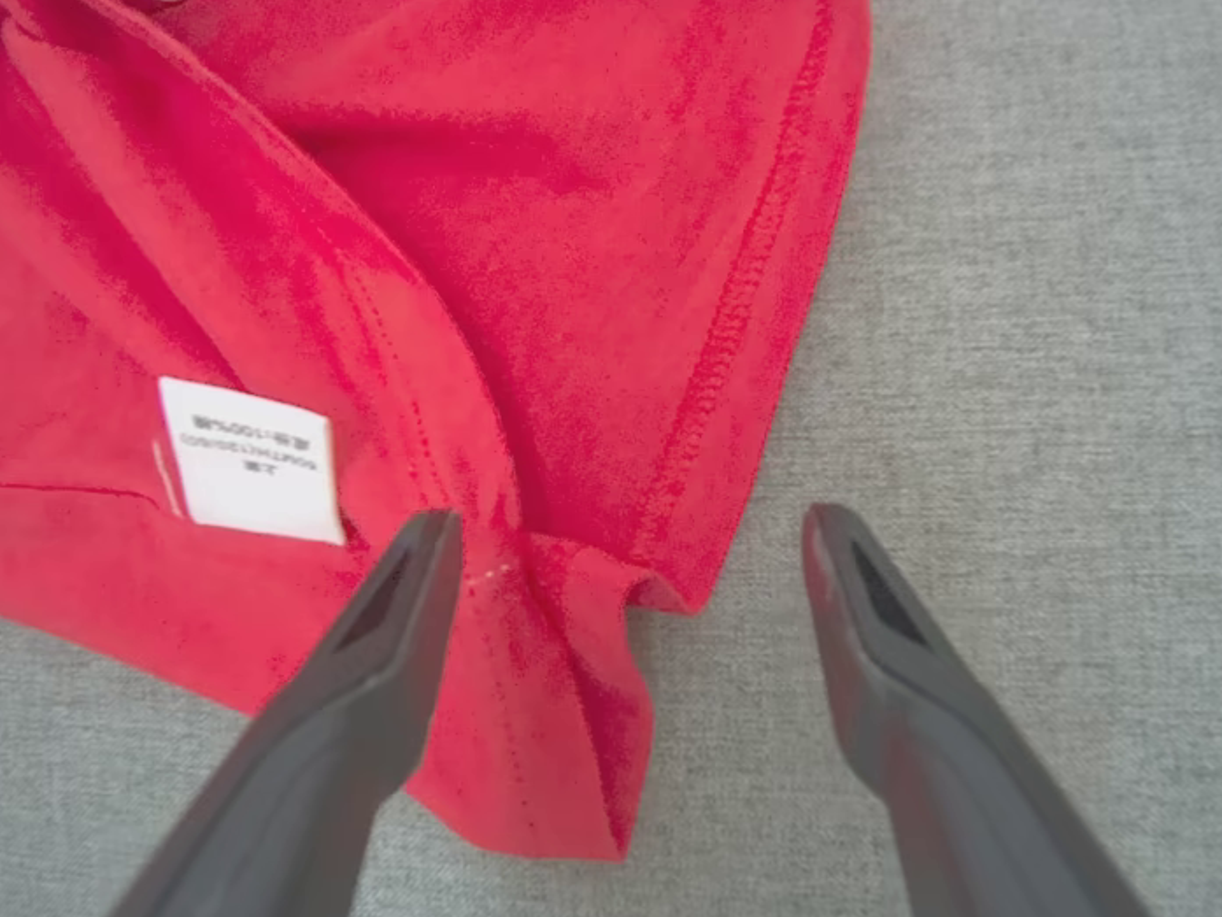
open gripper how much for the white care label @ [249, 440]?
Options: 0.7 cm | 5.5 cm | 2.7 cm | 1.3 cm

2.7 cm

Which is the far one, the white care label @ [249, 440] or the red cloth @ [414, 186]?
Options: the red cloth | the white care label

the red cloth

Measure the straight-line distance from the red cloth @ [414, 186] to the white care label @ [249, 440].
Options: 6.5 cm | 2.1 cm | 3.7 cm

6.5 cm

